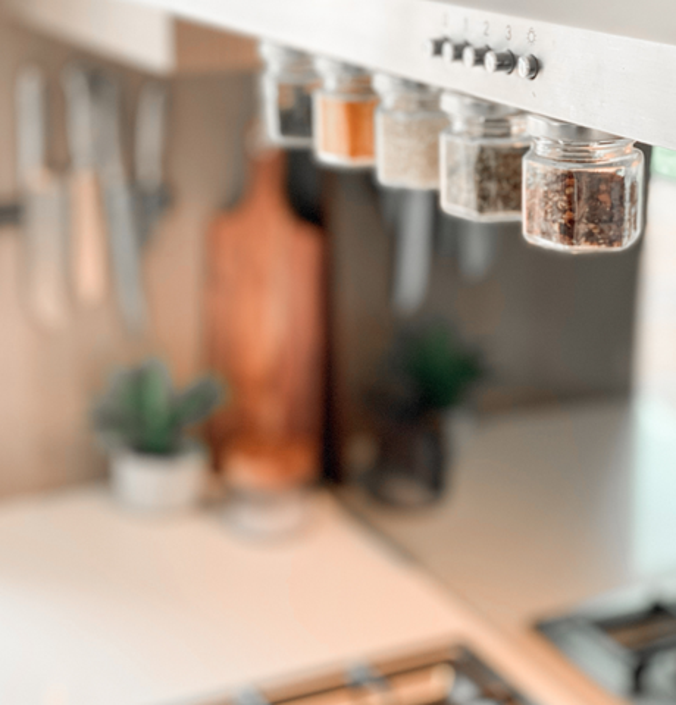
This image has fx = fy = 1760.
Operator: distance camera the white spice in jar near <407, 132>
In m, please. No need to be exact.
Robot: 1.0 m
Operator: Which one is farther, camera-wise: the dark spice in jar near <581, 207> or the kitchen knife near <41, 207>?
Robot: The kitchen knife
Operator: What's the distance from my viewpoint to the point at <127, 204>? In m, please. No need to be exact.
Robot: 1.9 m
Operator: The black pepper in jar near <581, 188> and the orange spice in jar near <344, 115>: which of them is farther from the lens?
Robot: The orange spice in jar
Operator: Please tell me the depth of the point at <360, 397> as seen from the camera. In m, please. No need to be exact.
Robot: 1.8 m
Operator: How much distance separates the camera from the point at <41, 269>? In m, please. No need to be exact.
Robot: 1.9 m
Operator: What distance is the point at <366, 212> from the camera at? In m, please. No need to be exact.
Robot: 1.8 m
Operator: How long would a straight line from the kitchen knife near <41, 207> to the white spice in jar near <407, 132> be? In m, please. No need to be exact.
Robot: 0.9 m
